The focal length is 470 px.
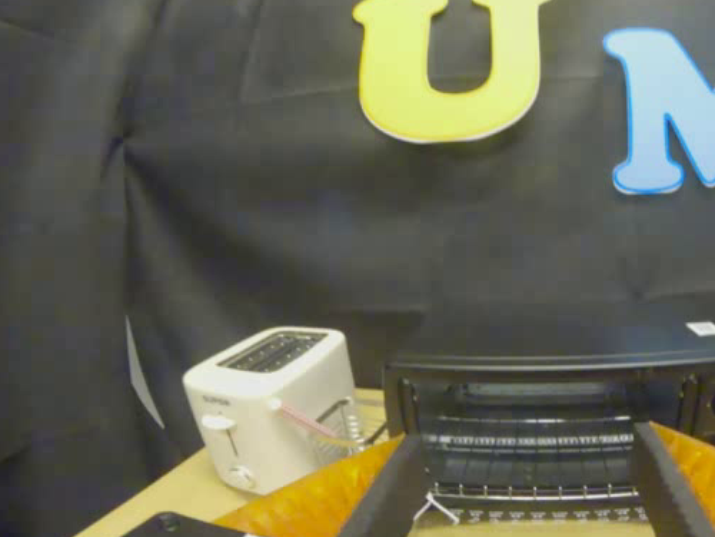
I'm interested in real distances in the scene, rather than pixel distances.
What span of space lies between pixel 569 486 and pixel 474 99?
0.623m

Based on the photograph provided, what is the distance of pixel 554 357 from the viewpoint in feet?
1.214

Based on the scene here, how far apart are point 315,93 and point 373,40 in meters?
0.147

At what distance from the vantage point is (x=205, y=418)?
0.459m

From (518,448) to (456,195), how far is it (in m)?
0.436

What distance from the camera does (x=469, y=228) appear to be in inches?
27.53

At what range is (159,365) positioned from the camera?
0.917m

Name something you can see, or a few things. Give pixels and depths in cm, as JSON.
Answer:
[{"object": "toaster", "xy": [269, 401], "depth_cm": 44.6}, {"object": "rack", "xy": [532, 466], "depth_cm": 43.5}]

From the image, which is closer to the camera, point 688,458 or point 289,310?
point 688,458

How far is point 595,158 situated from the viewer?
2.021 feet

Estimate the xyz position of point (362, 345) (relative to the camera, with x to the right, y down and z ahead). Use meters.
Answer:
(0.004, 0.152, 0.795)

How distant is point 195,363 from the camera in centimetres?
89.9

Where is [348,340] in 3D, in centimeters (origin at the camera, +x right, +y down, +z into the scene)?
(-2.1, 14.1, 80.2)

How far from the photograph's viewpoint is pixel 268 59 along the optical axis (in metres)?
0.793

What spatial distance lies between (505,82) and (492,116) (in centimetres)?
7.1

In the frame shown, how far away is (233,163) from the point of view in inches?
32.38

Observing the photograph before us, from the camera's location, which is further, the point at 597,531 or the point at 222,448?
the point at 222,448
